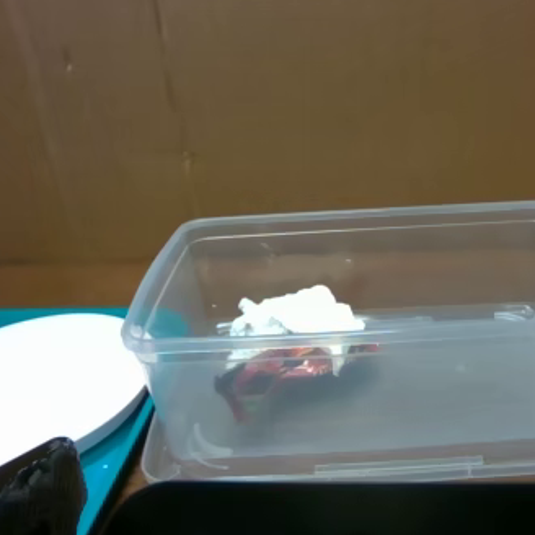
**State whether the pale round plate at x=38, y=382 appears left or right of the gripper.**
left

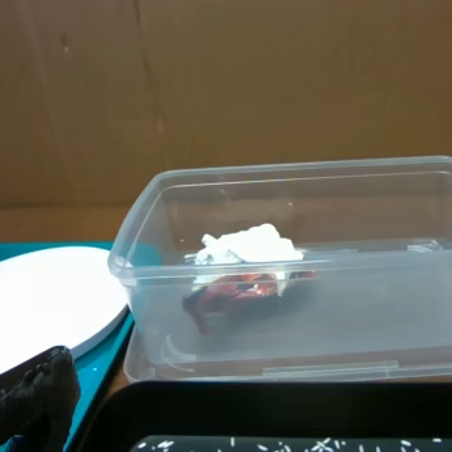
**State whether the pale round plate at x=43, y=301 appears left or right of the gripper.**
left

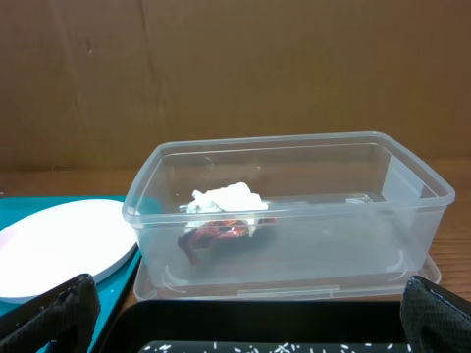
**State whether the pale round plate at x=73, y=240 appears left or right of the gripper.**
left

